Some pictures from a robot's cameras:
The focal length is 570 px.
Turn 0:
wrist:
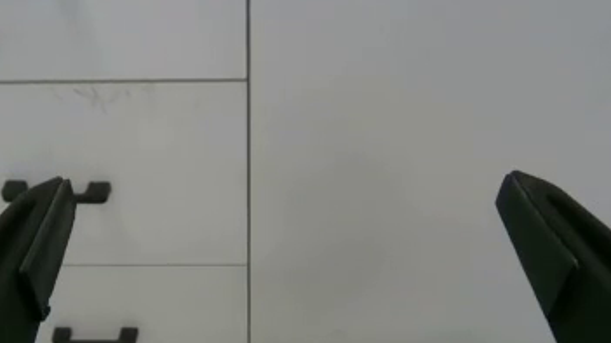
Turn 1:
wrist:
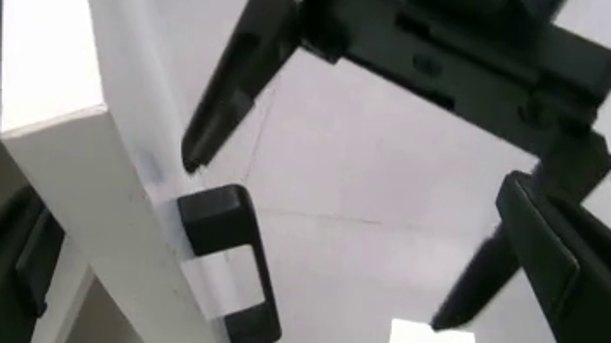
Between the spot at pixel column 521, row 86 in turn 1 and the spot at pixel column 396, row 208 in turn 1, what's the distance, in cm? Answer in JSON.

{"estimate_cm": 65.4}

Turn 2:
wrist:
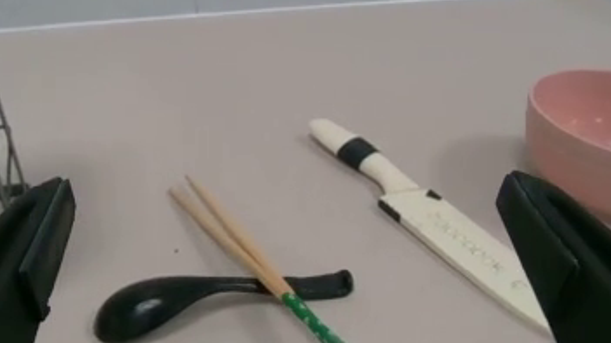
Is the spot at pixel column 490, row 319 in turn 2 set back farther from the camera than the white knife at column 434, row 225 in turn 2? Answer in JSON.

{"estimate": false}

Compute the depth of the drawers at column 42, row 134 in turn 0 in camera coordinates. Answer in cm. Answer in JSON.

{"estimate_cm": 51.4}

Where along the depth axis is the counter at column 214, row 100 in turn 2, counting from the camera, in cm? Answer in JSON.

{"estimate_cm": 59.0}

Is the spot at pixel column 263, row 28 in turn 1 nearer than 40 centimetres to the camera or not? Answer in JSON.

{"estimate": true}

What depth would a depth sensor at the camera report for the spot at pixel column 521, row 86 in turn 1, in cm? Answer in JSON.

{"estimate_cm": 20.9}

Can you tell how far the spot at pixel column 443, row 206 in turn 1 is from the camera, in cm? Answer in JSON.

{"estimate_cm": 85.2}

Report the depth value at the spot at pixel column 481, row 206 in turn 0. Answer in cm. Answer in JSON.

{"estimate_cm": 59.9}

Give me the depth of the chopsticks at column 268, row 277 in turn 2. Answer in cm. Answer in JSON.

{"estimate_cm": 35.3}

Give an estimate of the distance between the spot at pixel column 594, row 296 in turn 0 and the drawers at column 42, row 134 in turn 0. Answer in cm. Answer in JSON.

{"estimate_cm": 50.9}

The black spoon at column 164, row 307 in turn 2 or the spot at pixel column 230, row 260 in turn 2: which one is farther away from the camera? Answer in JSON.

{"estimate": "spot at pixel column 230, row 260 in turn 2"}

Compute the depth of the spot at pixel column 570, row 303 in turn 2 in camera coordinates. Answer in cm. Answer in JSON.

{"estimate_cm": 10.9}

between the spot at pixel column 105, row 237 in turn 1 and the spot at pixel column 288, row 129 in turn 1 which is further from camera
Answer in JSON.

{"estimate": "spot at pixel column 288, row 129 in turn 1"}

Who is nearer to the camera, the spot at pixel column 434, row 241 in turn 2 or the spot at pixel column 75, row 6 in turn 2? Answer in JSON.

{"estimate": "spot at pixel column 434, row 241 in turn 2"}

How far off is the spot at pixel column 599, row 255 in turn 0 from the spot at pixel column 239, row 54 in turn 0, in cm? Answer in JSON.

{"estimate_cm": 41.4}

